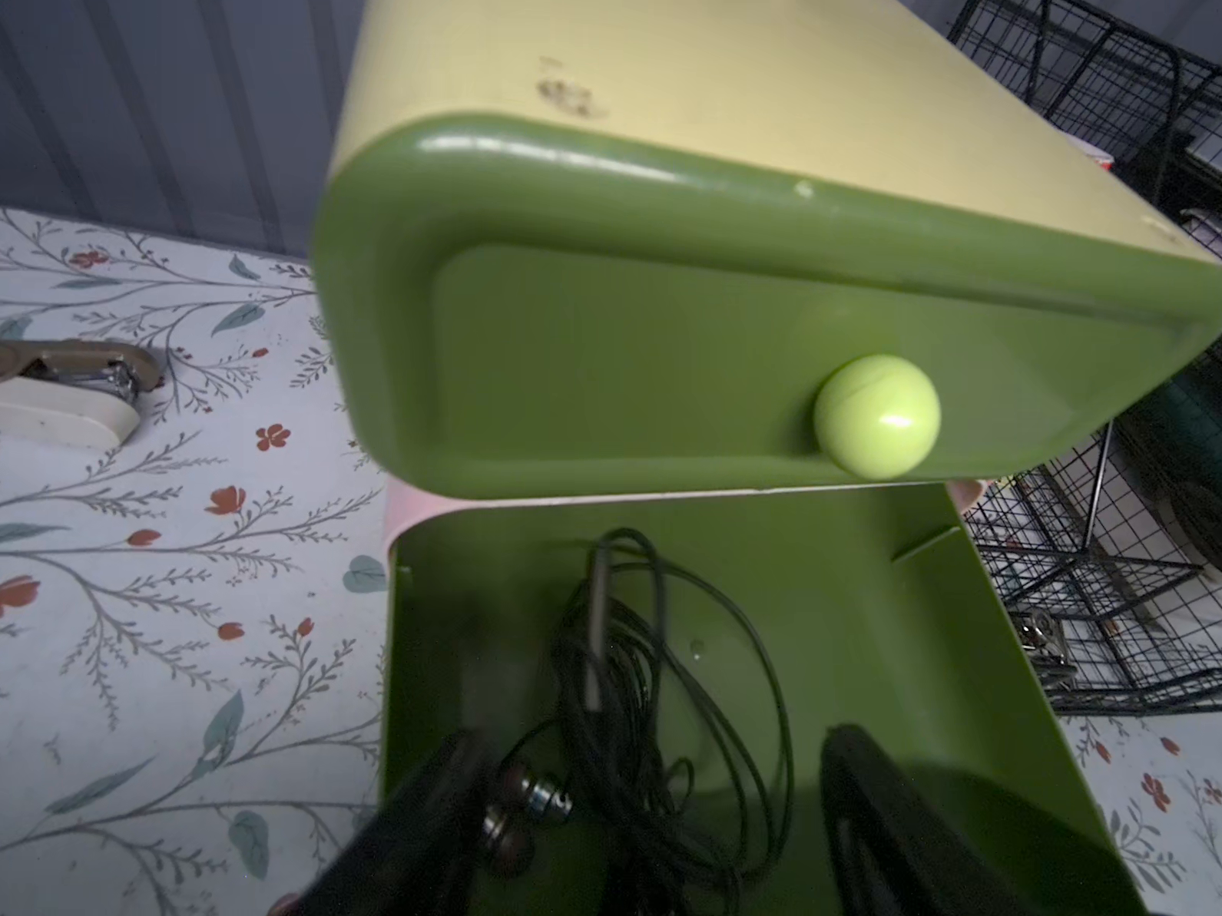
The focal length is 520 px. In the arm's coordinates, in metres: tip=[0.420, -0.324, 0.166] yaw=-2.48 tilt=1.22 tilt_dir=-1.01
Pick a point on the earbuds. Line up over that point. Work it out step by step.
Earbuds: at (524, 806)
Where the gripper would land: (582, 822)
Error right in the image ≈ -0.017 m
Error up in the image ≈ 0.002 m
Image right, in the arm's axes = (cos(yaw), sin(yaw)) = (cos(-2.48), sin(-2.48)) = (-0.789, -0.614)
Image up, in the arm's axes = (-sin(yaw), cos(yaw)) = (0.614, -0.789)
Move = error right · image right + error up · image up = -0.017 · (-0.789, -0.614) + 0.002 · (0.614, -0.789) = (0.015, 0.009) m
New position = tip + move = (0.420, -0.324) + (0.015, 0.009) = (0.435, -0.315) m
Distance to move = √(0.015² + 0.009²) = 0.017 m
Lined up before moving (within 0.02 m)? 0.017 < 0.02, so yes
